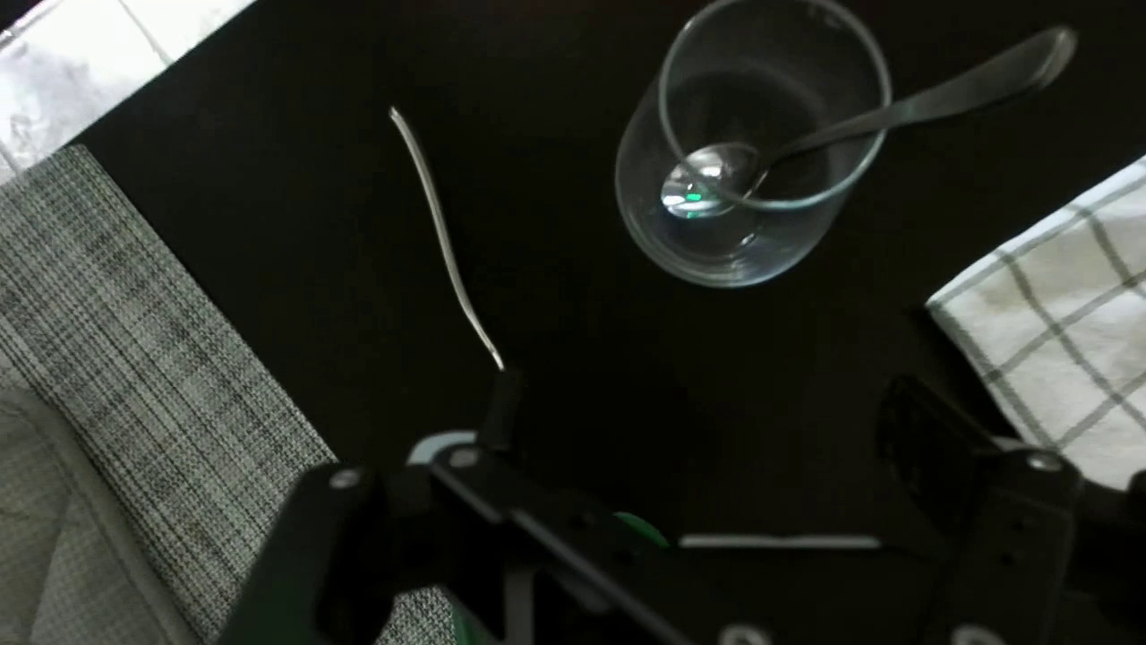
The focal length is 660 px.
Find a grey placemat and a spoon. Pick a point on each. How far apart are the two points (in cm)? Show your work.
Grey placemat: at (121, 346), depth ≈ 30.2 cm
Spoon: at (734, 164), depth ≈ 28.6 cm
Gap in the image plane ≈ 28.9 cm
Depth gap = 30.2 - 28.6 = 1.6 cm
Straight-line distance = √(gap in the image plane² + depth gap²) = √(28.9² + 1.6²) = 28.9 cm
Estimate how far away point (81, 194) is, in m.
0.308
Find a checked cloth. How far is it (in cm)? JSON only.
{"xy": [1040, 312], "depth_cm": 28.8}
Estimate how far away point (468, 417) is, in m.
0.299
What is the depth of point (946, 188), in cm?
30.4
